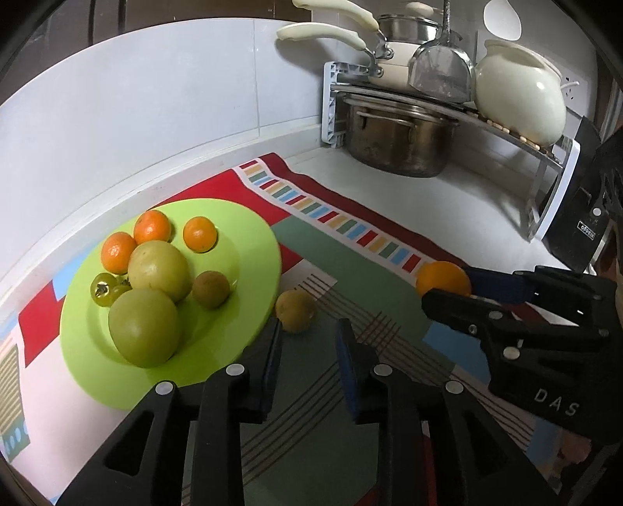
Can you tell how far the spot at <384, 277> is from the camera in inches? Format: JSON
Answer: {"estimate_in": 7.5}
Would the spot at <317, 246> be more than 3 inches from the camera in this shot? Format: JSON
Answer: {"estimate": true}
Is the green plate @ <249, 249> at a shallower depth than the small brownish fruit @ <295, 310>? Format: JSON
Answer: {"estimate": false}
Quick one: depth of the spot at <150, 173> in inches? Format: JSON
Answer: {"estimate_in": 9.2}
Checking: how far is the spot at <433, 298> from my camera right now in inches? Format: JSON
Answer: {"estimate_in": 4.6}
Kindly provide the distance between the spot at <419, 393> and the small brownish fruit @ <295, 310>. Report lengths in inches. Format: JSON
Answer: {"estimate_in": 3.5}
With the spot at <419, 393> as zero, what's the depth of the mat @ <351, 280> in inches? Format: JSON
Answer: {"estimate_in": 4.7}
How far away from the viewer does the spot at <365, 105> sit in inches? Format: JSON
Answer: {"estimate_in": 11.1}
